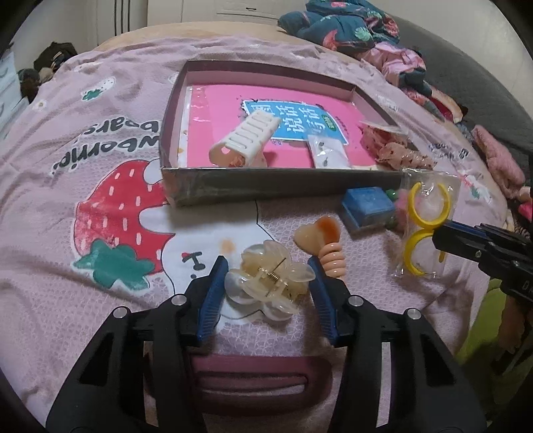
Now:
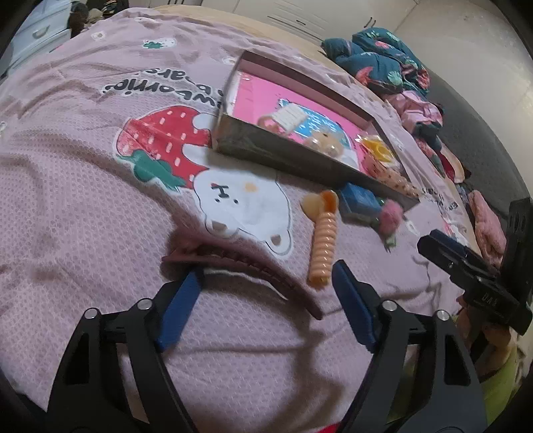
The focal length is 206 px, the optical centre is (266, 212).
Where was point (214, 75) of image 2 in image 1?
[161, 103]
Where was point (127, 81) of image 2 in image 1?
[69, 153]
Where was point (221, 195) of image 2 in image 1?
[195, 267]
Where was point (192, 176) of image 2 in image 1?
[159, 251]
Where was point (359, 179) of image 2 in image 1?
[360, 179]
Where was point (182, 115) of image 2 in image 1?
[131, 173]
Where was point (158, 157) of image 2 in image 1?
[117, 241]
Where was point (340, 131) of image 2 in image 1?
[323, 113]
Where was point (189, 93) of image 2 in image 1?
[134, 141]
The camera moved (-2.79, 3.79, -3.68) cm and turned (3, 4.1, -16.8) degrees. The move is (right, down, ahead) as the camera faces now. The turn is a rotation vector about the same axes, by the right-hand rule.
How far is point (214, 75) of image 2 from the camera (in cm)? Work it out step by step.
In image 1: (161, 103)
Lens distortion: too large to triangulate
Depth: about 23.9 cm
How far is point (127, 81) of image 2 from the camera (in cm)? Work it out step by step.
In image 1: (69, 153)
Lens distortion: too large to triangulate
Depth: about 15.9 cm
